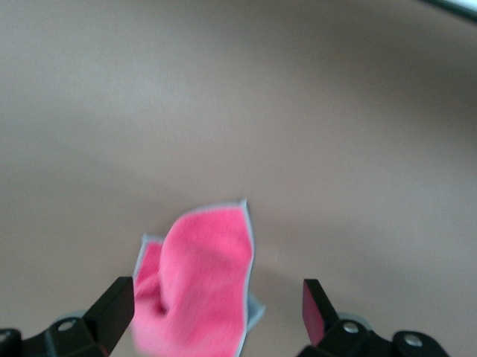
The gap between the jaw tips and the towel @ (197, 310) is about 17.2 centimeters.
